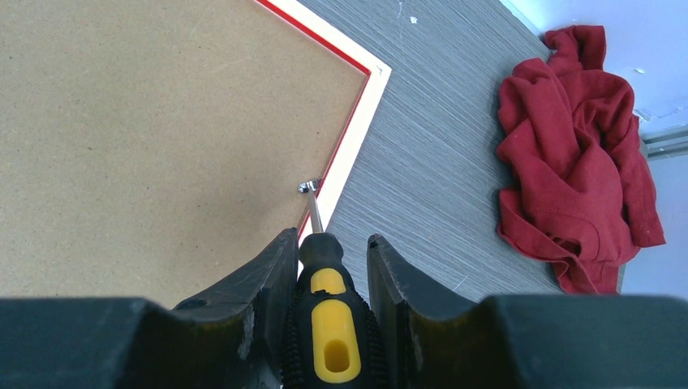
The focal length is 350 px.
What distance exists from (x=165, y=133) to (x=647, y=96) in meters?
0.57

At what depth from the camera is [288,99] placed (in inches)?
10.57

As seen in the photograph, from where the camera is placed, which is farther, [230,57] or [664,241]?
[664,241]

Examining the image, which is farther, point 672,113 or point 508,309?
point 672,113

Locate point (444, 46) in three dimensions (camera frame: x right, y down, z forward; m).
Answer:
(0.105, -0.153, 0.351)

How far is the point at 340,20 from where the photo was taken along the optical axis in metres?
0.30

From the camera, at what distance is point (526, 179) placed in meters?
0.32

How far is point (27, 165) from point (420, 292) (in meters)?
0.23

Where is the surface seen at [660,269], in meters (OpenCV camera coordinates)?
(0.387, 0.085, 0.418)

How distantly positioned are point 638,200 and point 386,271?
1.361 ft

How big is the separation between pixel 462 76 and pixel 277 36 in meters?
0.19

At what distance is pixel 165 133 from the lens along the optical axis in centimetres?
23.0

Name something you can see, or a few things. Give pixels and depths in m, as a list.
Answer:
- screwdriver (328, 325): 0.097 m
- grey table (430, 138): 0.331 m
- brown board (147, 138): 0.226 m

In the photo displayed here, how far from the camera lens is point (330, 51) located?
288mm

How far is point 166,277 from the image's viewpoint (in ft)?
0.73

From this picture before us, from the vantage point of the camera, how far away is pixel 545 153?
33.8cm

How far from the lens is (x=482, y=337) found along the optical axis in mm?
40

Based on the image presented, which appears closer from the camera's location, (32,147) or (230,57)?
(32,147)
